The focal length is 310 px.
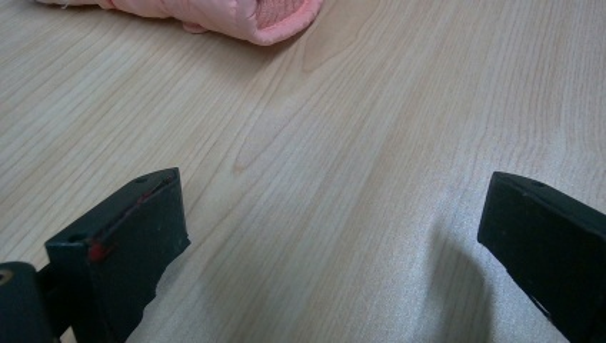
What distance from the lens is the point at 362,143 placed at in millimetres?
125

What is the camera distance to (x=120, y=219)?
0.064 m

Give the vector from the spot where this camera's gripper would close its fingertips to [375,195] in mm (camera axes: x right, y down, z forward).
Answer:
(17, 1, 0)

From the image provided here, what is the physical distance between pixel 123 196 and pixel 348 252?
0.069 meters

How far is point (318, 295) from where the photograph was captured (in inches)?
3.88

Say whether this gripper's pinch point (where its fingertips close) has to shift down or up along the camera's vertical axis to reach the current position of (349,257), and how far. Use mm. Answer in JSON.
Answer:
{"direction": "down", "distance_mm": 21}

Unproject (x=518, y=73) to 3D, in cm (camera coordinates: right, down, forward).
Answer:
(9.6, -4.4, 13.8)

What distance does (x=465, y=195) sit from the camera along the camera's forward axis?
111 millimetres

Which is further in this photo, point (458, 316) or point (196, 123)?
point (196, 123)

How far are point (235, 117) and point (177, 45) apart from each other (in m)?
0.064

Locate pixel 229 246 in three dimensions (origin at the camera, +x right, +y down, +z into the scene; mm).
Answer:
(-26, 26, 108)

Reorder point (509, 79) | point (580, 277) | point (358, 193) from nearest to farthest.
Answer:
point (580, 277)
point (358, 193)
point (509, 79)

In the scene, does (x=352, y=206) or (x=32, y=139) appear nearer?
(x=352, y=206)

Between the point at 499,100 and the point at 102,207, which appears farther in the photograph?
the point at 499,100

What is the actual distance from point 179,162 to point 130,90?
54 mm

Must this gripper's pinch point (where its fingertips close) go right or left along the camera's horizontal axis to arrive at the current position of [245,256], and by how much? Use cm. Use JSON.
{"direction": "left", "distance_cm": 2.9}

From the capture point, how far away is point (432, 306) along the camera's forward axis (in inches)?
3.72

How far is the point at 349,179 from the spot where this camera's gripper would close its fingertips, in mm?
10

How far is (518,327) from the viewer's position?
0.296 feet

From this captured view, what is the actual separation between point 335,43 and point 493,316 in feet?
0.433

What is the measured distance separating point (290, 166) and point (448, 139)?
0.209ft

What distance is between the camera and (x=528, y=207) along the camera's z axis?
7.1 centimetres

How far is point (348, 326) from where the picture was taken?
94 mm

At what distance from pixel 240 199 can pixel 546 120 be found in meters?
0.126

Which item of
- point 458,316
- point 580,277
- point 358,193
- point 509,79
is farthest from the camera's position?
point 509,79

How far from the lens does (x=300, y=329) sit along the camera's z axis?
94 mm

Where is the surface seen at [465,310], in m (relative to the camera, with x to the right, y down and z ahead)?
(0.049, 0.042, 0.093)
